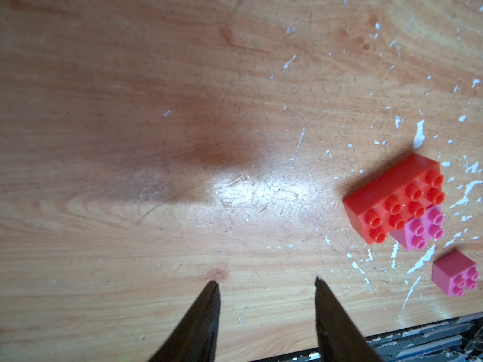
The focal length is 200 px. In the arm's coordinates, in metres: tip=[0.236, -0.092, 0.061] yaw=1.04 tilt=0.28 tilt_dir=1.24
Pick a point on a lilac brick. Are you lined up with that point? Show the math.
Lilac brick: at (422, 229)
Going straight down, the gripper lands at: (244, 225)
Offset right in the image: about 0.129 m
Offset up in the image: about -0.012 m
Image right, in the arm's axes = (cos(yaw), sin(yaw)) = (cos(1.04), sin(1.04)) = (0.506, 0.862)
Image up, in the arm's axes = (-sin(yaw), cos(yaw)) = (-0.862, 0.506)
Move = offset right * image right + offset up * image up = 0.129 * (0.506, 0.862) + (-0.012) * (-0.862, 0.506) = (0.076, 0.105) m
Goal = tip + move = (0.236, -0.092) + (0.076, 0.105) = (0.312, 0.013) m
Length of the move = sqrt(0.076^2 + 0.105^2) = 0.130 m
Lined up (within 0.02 m)? 0.130 >= 0.02, so no
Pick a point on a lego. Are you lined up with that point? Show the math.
Lego: at (454, 272)
Going straight down, the gripper lands at: (244, 225)
Offset right in the image: about 0.207 m
Offset up in the image: about -0.082 m
Image right, in the arm's axes = (cos(yaw), sin(yaw)) = (cos(1.04), sin(1.04)) = (0.506, 0.862)
Image up, in the arm's axes = (-sin(yaw), cos(yaw)) = (-0.862, 0.506)
Move = offset right * image right + offset up * image up = 0.207 * (0.506, 0.862) + (-0.082) * (-0.862, 0.506) = (0.175, 0.137) m
Goal = tip + move = (0.236, -0.092) + (0.175, 0.137) = (0.411, 0.045) m
Length of the move = sqrt(0.175^2 + 0.137^2) = 0.222 m
Lined up (within 0.02 m)? 0.222 >= 0.02, so no
